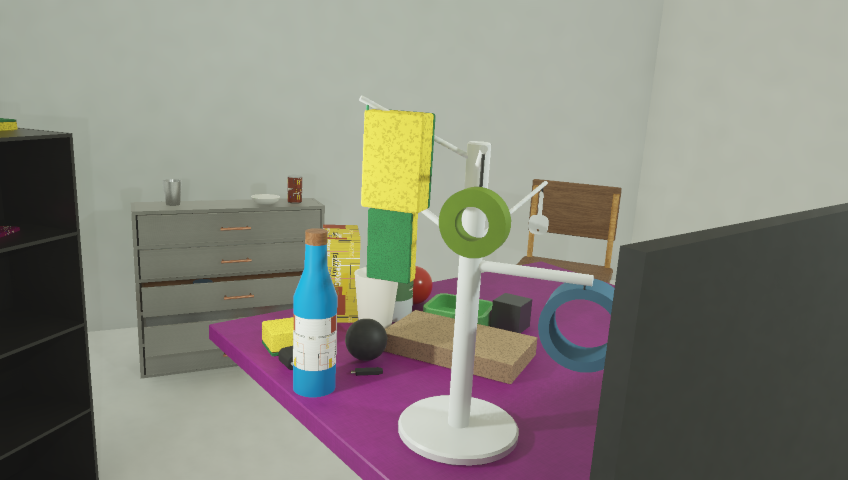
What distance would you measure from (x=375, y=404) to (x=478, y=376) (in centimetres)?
18.3

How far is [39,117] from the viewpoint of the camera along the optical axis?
2844 mm

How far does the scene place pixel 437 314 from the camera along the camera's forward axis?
117.1 centimetres

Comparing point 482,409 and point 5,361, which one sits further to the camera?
point 5,361

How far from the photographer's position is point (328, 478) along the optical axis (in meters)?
2.098

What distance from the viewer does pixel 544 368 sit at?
1022mm

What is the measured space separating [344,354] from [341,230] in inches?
9.79

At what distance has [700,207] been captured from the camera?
3.938 metres

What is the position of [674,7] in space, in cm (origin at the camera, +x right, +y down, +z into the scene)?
(158.6, -147.2, 404.2)

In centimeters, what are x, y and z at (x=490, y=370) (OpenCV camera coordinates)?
(10.1, 19.8, 97.0)

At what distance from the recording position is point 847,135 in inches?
122.59

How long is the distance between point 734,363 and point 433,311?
2.225 ft

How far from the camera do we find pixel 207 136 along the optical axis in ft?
10.359

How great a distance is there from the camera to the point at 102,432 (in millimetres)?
2289

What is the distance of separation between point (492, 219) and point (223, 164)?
2.885 m

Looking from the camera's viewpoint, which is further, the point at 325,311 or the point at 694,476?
the point at 325,311

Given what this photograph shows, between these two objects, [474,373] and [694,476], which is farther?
[474,373]
